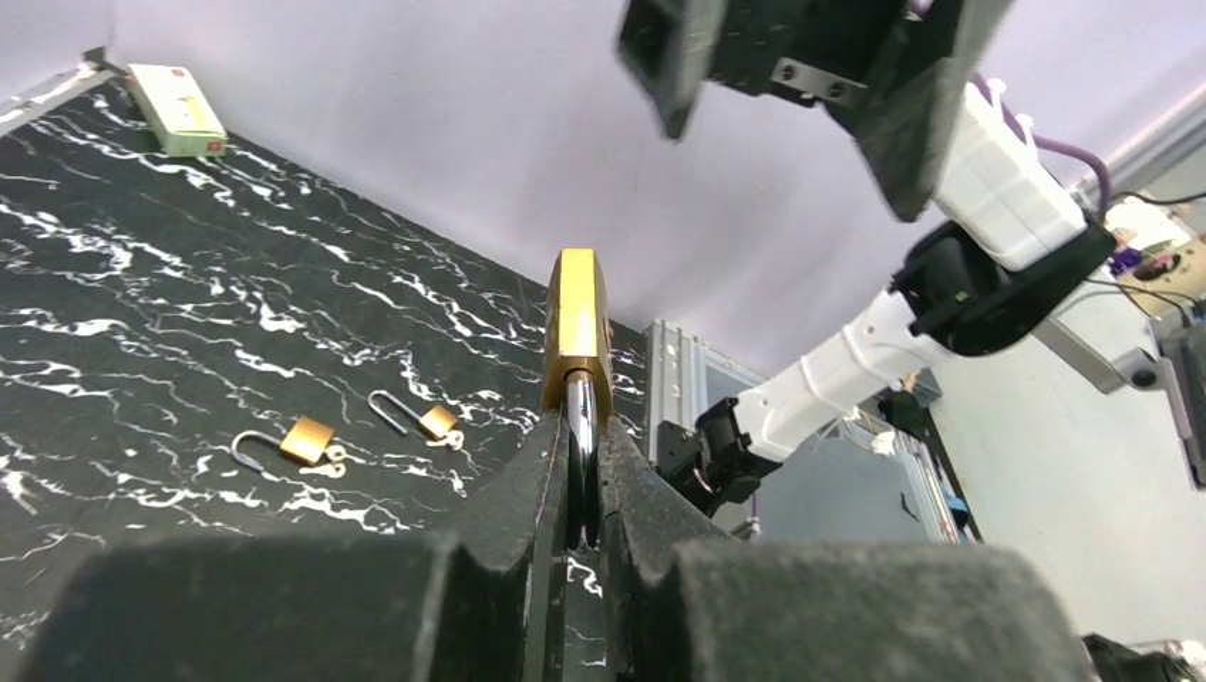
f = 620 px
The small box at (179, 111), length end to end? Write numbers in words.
five inches

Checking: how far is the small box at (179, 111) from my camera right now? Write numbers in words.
twenty-six inches

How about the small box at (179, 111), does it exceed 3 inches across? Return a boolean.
false

